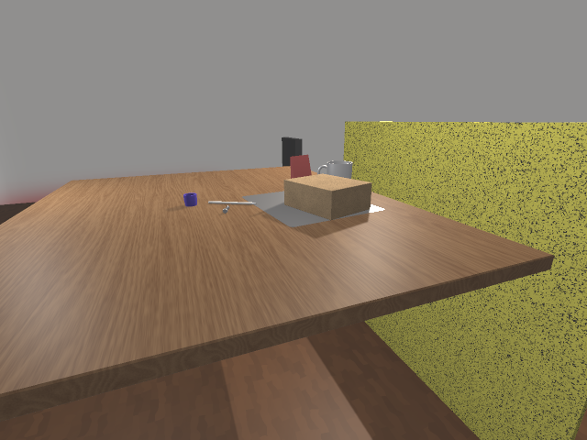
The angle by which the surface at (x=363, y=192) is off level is 90 deg.
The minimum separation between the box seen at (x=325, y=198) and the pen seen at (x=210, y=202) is 3.1 inches.
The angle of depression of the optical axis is 18 deg.
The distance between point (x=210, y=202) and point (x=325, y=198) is 13.8 inches.
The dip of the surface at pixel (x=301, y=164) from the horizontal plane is 77 deg.
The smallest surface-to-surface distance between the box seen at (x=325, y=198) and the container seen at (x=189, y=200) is 9.8 inches.
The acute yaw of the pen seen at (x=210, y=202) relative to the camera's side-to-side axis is 8 deg.
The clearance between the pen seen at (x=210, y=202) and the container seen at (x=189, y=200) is 1.2 inches.
